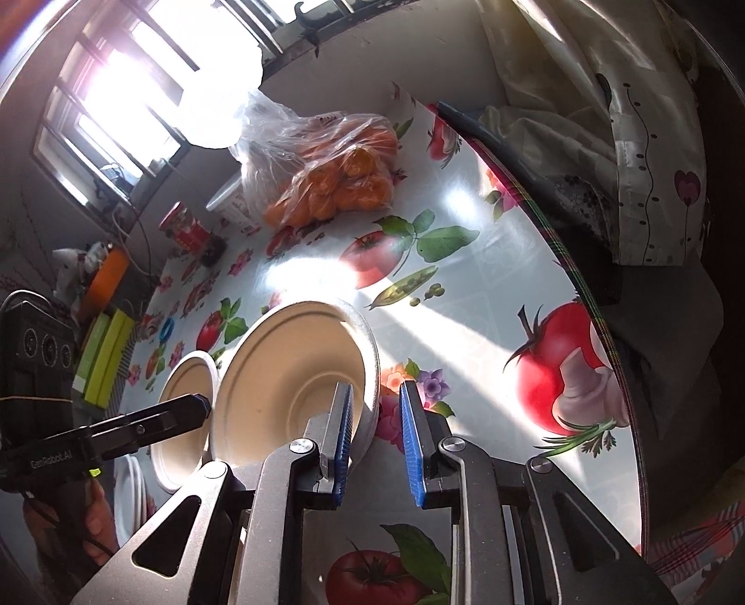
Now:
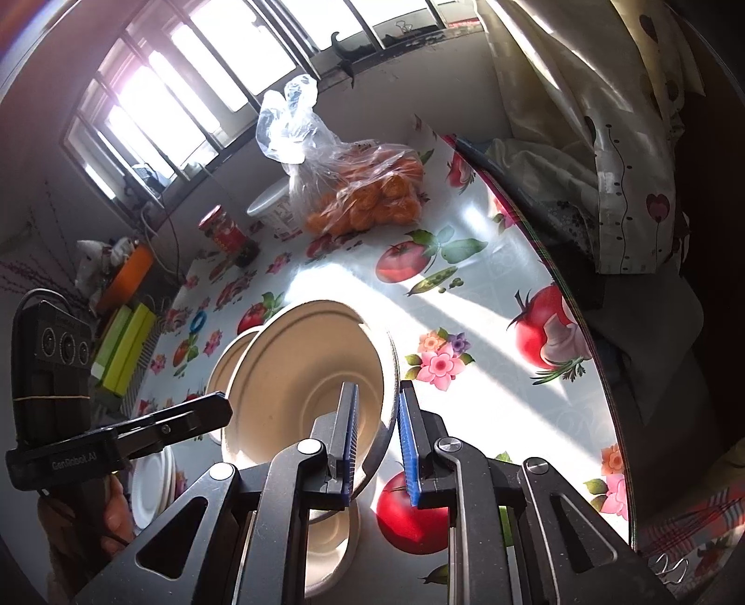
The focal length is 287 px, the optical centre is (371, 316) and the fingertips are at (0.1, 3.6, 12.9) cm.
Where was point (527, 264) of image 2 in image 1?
[535, 264]
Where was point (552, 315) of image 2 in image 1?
[574, 350]
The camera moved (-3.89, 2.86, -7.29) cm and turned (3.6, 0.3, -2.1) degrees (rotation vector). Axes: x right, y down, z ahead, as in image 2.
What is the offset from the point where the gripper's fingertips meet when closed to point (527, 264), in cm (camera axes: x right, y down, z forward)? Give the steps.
Match in image 1: (535, 264)
Lens distortion: too large to triangulate
Depth by eye: about 22.1 cm
Right of the camera: about 13.6 cm
Down from the camera: about -4.6 cm
From the fingertips = (right, down, depth) - fingertips = (13.6, -4.6, 22.1) - (0.1, 3.6, 12.9) = (13.5, -8.2, 9.2) cm
Between the fingers? no
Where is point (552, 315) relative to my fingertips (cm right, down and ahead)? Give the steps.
Match in image 1: (574, 350)
Lens distortion: too large to triangulate
Depth by eye: about 18.9 cm
Right of the camera: about 13.9 cm
Down from the camera: about 0.0 cm
From the fingertips = (right, down, depth) - fingertips = (13.9, 0.0, 18.9) - (0.1, 3.6, 12.9) = (13.8, -3.6, 6.0) cm
Between the fingers? no
